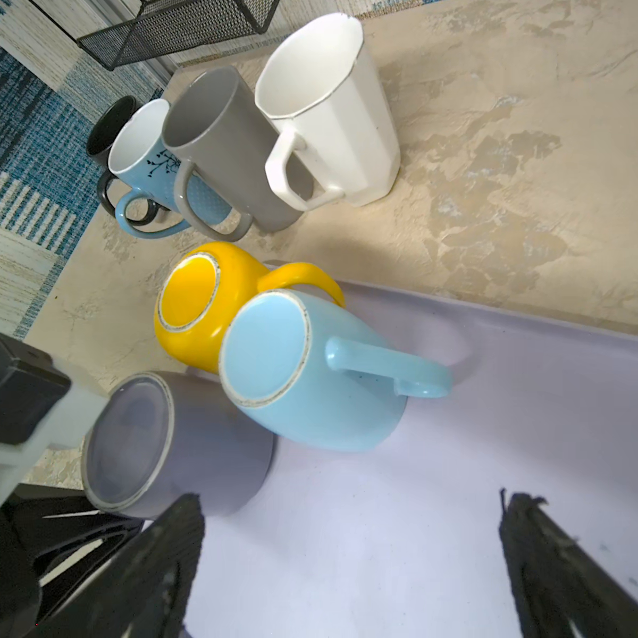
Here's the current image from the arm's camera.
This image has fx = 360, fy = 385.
- To push the yellow mug at (218, 277) away from the white mug at (317, 63), which side of the yellow mug at (218, 277) does my hand go on, left or right, from the camera's view?
= right
- A curtain is lowered over the photo from its top edge. Which of the light blue mug at (313, 375) or the yellow mug at (218, 277) gets covered first?
= the yellow mug
- Counting pixel rows from the top of the image, which of the light blue mug at (313, 375) or the yellow mug at (218, 277) has the higher row index?
= the light blue mug
- From the camera's view, is it untrue that the white mug at (317, 63) is not to the left of the yellow mug at (218, 277)?
= no
- Poking the grey mug at (218, 131) so it moves toward the image's vertical centre line: left or right side?
= left
